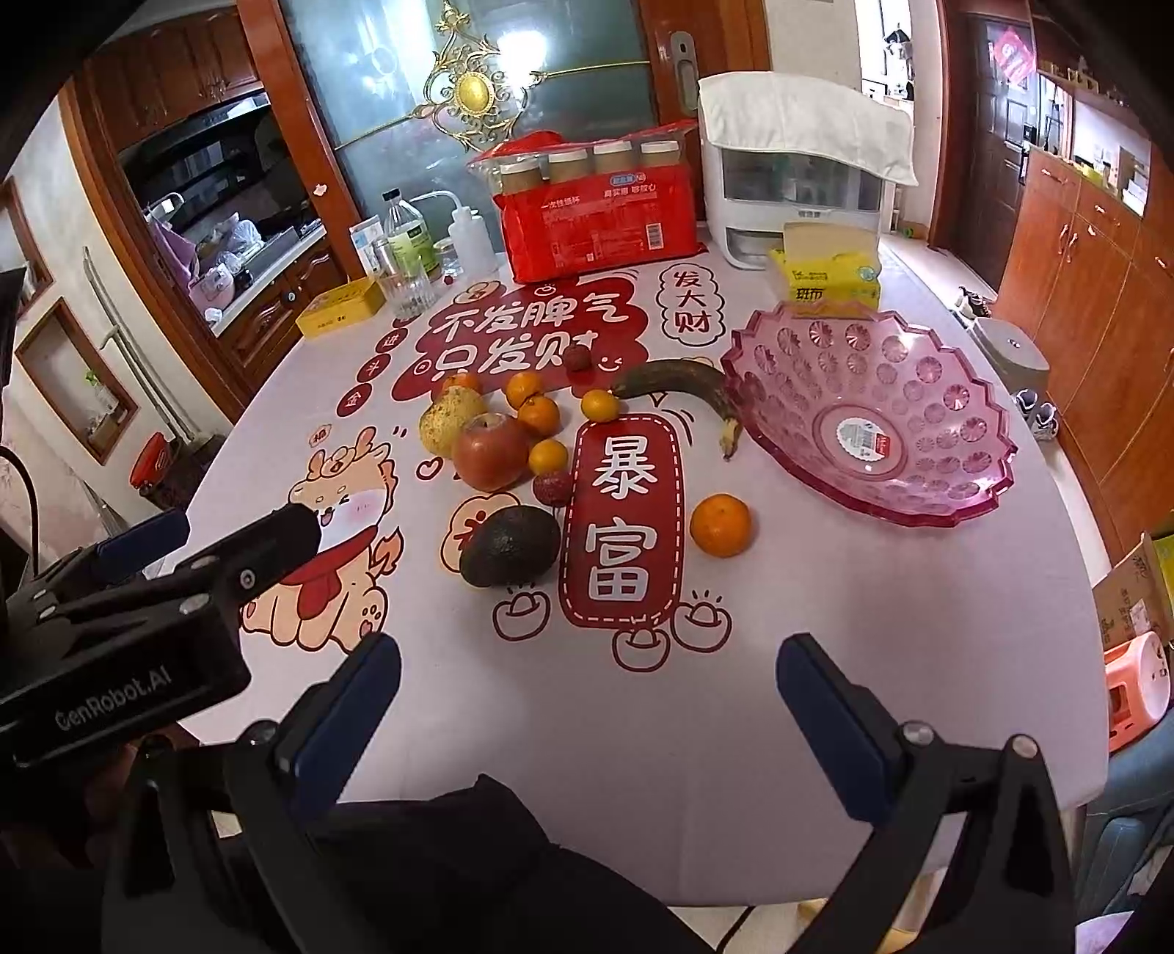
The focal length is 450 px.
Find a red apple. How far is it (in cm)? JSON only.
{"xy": [491, 452], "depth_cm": 36.3}
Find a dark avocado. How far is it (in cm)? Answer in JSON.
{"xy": [511, 548], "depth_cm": 31.1}
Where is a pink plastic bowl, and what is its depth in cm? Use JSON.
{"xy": [878, 415], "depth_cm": 36.8}
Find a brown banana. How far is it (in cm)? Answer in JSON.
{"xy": [687, 376], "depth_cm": 40.7}
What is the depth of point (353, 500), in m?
0.428
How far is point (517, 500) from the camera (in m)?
0.389
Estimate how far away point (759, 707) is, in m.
0.257
